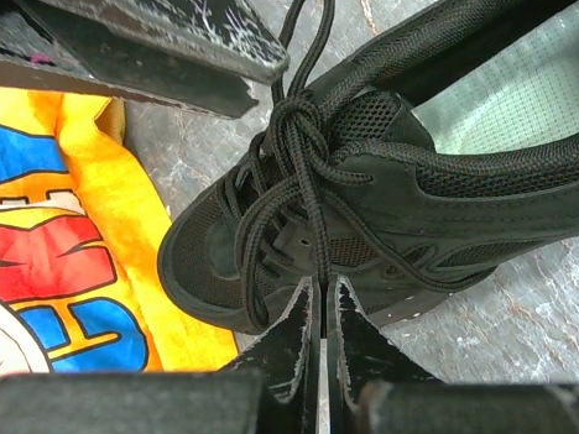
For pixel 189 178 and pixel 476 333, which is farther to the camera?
pixel 189 178

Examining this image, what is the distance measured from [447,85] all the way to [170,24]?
0.115 m

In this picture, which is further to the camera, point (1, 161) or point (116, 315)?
point (1, 161)

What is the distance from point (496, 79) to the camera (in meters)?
0.178

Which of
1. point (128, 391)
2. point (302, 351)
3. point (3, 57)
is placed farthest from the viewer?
point (3, 57)

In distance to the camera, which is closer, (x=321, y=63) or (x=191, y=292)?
(x=191, y=292)

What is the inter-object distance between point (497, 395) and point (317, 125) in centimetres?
11.7

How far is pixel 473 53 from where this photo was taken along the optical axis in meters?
0.172

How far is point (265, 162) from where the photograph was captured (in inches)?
6.85

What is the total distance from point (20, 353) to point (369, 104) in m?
0.236

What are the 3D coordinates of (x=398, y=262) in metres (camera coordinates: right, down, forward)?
(0.038, 0.016, 0.166)

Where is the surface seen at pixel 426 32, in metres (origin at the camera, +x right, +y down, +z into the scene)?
(0.042, -0.057, 0.147)

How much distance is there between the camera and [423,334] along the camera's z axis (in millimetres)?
242

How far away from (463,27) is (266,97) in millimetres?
169

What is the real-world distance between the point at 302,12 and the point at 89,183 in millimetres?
193

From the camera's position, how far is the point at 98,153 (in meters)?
0.352

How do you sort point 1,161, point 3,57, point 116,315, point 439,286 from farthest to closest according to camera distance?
point 1,161 > point 116,315 > point 439,286 > point 3,57

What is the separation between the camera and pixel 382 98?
15.2 cm

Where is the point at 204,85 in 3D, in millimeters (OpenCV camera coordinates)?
(-25, -39, 149)

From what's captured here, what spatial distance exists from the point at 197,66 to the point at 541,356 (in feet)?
0.618

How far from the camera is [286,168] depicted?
0.490 feet

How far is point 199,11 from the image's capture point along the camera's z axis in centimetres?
12.5

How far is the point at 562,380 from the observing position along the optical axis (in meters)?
0.208
